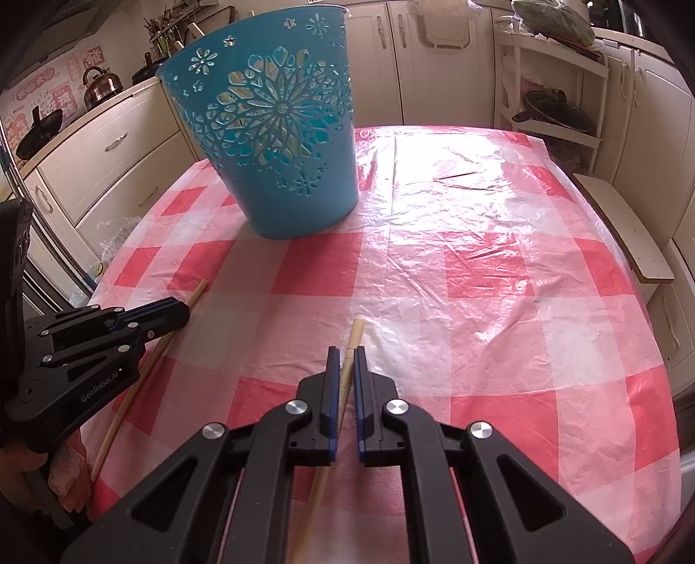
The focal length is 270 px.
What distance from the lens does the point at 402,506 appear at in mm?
81

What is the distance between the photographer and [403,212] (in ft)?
0.642

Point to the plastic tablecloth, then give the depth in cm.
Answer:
(456, 182), 20.9 cm

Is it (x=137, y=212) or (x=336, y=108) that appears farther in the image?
(x=137, y=212)

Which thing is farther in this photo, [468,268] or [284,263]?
[284,263]

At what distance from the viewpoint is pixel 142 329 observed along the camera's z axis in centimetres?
12.3

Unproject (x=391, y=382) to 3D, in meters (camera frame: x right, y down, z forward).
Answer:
(0.016, 0.035, 0.096)

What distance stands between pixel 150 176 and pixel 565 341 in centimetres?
145.7

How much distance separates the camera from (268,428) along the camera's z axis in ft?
0.224

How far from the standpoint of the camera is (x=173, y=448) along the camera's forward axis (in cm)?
10.8

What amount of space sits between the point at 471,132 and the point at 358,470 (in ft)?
1.184

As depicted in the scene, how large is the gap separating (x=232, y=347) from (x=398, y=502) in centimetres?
12.3

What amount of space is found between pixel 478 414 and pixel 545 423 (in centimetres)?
3.6

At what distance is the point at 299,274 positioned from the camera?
0.575 feet

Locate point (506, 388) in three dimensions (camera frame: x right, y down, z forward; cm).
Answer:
(7.4, 4.6, 10.3)

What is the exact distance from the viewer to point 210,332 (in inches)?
6.20

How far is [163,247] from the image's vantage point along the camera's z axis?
0.767ft

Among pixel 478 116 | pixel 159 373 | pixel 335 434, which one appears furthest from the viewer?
pixel 478 116
